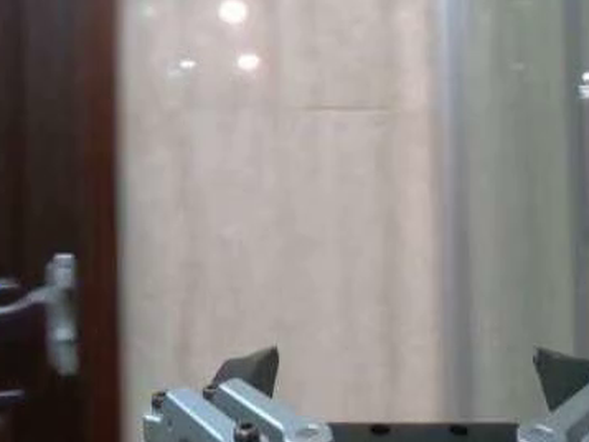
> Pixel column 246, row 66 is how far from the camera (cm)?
approx. 87.4 cm
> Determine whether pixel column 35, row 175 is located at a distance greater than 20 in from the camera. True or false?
true
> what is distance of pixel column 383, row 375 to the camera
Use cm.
approx. 87.4 cm
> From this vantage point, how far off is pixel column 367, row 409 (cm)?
approx. 88.4 cm
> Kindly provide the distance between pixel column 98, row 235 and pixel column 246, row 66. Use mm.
approx. 293 mm
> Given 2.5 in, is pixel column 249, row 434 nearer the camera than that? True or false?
false
